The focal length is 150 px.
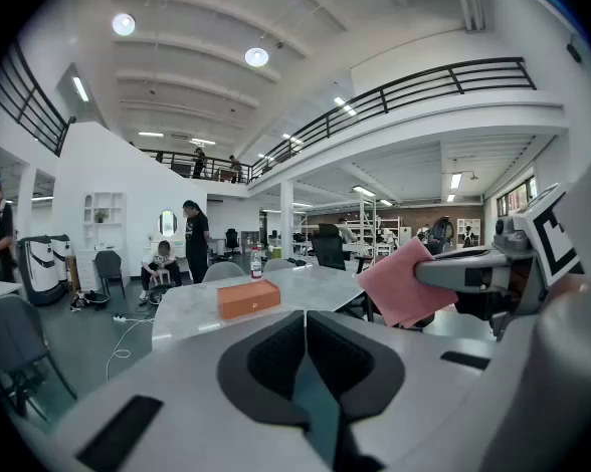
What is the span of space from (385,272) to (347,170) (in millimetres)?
3578

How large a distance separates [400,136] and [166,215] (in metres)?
4.665

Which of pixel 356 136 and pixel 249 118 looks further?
pixel 249 118

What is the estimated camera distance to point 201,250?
2.130 m

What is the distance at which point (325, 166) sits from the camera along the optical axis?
2.900 m

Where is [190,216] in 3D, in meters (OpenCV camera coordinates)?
(-1.573, -0.296, 2.032)

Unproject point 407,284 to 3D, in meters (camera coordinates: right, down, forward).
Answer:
(0.144, 0.063, 0.163)

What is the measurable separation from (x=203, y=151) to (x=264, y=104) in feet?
12.302

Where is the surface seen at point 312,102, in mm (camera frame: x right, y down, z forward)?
(527, -4647, 4288)

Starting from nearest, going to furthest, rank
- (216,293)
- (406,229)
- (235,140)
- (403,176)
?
(216,293) < (403,176) < (406,229) < (235,140)

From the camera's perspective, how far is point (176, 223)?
3.007m

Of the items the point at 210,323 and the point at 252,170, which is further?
the point at 252,170

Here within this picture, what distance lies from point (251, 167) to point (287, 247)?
382.1cm

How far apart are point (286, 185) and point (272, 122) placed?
2.946 m

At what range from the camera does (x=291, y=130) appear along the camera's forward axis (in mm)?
5921

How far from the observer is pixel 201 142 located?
596.0 centimetres

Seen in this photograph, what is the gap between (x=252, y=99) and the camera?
466.0 cm

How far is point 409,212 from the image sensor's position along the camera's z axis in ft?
18.077

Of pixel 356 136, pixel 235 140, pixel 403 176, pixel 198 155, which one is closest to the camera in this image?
pixel 356 136

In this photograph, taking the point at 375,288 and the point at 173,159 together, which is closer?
the point at 375,288

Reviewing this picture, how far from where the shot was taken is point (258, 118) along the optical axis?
5129 millimetres

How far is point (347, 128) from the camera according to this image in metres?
2.717

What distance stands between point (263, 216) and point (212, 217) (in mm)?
2110
